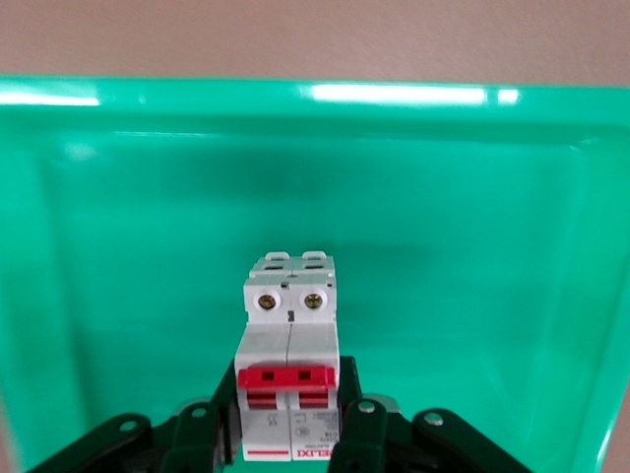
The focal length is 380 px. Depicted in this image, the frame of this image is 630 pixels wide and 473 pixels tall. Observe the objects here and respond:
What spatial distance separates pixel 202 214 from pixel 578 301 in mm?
205

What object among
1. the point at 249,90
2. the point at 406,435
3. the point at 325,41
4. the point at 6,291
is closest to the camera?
the point at 406,435

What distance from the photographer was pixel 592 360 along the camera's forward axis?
0.635 ft

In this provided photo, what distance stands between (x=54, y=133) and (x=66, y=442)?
0.194 metres

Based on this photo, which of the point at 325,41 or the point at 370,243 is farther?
the point at 370,243

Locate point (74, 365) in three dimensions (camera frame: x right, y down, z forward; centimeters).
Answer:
(-15.3, 8.0, 23.8)

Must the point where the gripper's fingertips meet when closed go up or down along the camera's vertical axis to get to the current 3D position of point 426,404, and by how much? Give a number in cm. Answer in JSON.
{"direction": "down", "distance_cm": 4.3}

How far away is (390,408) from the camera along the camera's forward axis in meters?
0.124

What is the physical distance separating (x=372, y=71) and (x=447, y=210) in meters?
0.079

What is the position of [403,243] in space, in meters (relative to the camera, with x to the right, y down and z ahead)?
(0.046, 0.003, 0.206)

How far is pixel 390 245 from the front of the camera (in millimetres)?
206

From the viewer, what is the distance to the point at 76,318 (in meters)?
0.232

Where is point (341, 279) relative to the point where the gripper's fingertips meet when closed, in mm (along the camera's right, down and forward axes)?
(24, -37, 50)

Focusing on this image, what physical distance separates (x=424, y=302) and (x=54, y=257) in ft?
0.699

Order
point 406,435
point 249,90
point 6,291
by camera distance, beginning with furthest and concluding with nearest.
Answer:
point 6,291, point 249,90, point 406,435

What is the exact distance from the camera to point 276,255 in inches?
7.34

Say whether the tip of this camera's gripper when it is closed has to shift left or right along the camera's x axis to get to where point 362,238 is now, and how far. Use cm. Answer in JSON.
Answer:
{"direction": "right", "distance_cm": 3.5}

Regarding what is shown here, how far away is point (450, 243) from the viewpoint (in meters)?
0.204

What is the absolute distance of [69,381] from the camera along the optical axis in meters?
0.237

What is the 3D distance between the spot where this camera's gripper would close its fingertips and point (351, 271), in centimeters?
7.0

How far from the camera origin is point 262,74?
0.606 feet

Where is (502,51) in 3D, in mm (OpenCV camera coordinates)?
(86, -86, 175)

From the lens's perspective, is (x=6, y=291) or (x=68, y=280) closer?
(x=6, y=291)

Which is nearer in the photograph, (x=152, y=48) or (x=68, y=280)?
(x=152, y=48)

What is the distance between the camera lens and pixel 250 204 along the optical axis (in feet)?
0.671

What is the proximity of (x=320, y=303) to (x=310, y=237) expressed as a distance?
0.062 m

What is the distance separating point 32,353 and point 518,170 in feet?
0.932
